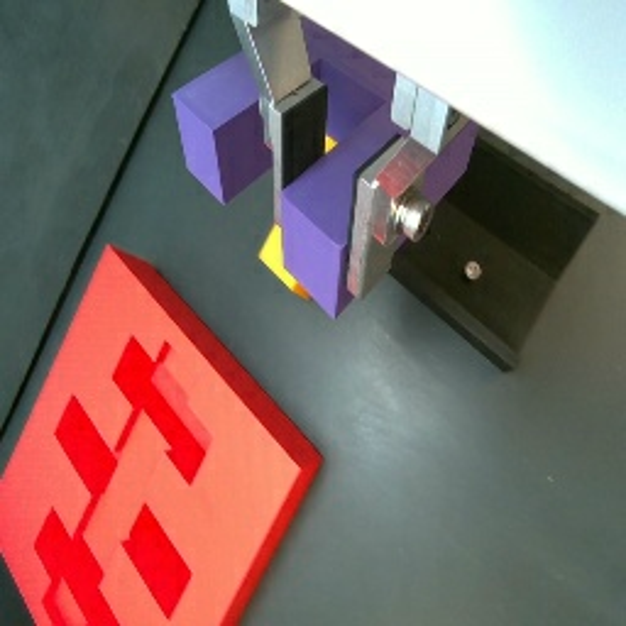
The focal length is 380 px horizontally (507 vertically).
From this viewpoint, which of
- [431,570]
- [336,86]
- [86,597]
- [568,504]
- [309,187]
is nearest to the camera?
[309,187]

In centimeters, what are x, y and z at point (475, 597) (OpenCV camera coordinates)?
(11.5, 14.4, 25.8)

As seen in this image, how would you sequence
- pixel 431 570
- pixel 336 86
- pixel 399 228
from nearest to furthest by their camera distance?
pixel 399 228, pixel 336 86, pixel 431 570

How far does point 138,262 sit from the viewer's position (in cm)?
35.7

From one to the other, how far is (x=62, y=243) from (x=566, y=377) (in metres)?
0.471

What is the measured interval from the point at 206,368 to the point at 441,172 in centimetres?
19.6

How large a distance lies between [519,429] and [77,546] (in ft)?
1.277

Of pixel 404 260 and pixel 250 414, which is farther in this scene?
pixel 250 414

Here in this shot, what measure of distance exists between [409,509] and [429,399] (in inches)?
2.44

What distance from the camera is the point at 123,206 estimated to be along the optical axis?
412mm

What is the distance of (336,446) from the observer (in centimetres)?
30.3

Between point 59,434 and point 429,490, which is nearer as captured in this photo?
point 429,490

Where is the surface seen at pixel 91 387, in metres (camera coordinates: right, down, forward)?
(-0.185, 0.047, 0.328)

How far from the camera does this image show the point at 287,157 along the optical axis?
14.9 cm

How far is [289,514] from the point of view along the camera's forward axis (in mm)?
294

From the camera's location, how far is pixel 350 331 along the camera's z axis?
30.9cm

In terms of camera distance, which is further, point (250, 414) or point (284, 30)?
point (250, 414)

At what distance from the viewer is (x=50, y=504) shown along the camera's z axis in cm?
33.1

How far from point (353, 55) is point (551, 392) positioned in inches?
8.15

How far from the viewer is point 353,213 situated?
0.131 meters

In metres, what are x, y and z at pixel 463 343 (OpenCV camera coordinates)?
(0.115, 0.015, 0.278)

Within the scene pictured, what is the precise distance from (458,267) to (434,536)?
0.146m

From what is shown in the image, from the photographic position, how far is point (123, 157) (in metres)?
0.411
